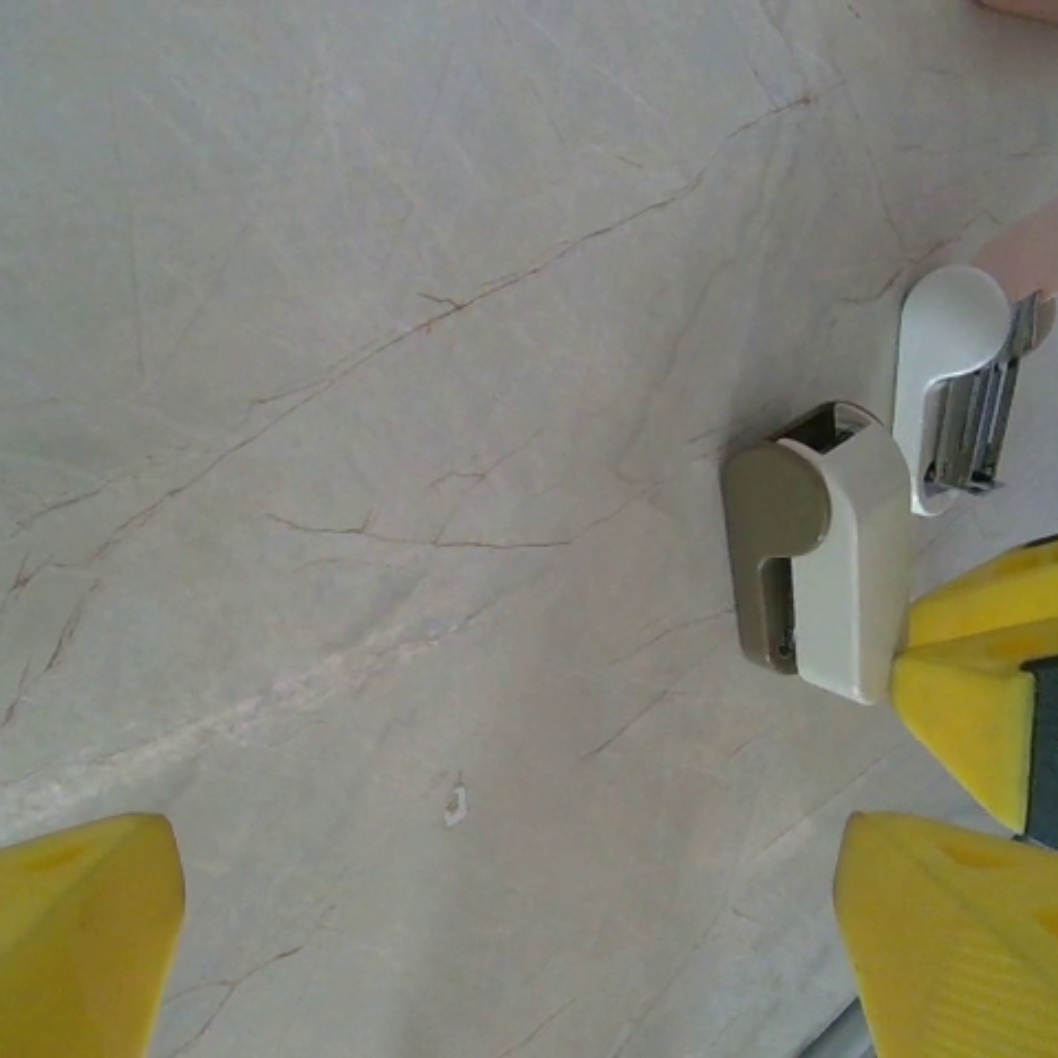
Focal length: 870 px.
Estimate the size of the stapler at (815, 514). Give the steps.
True size: about 6.2 cm
Edge pixels: (815, 411), (815, 684)
Apparent size = 684 - 411 = 273 px
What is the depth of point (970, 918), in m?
0.068
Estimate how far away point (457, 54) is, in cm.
13.2
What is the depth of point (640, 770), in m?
0.197
